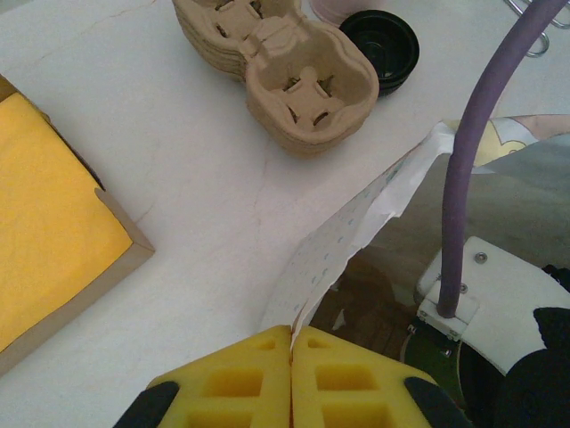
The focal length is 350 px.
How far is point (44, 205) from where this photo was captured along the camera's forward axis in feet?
1.053

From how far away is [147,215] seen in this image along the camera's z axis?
0.348 meters

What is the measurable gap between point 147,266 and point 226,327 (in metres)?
0.096

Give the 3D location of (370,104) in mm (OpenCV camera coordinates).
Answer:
(75, -96, 308)

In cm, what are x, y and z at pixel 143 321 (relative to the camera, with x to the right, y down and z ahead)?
(-13.2, 10.1, 32.5)

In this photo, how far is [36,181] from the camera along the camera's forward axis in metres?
0.325

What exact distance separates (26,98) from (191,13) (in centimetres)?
18.2

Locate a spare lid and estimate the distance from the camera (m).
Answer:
[383,40], 0.386 m

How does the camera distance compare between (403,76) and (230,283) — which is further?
(403,76)

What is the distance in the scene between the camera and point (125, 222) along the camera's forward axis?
306 mm

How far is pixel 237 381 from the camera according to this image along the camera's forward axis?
72mm

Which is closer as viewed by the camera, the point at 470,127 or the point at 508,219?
the point at 470,127

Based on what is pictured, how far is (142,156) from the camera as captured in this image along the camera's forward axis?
36.1 centimetres

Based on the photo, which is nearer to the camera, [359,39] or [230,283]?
[230,283]

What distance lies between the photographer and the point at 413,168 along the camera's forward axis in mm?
98

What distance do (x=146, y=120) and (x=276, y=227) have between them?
0.179m

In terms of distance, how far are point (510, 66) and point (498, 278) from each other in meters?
0.105

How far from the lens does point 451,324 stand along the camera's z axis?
152 mm
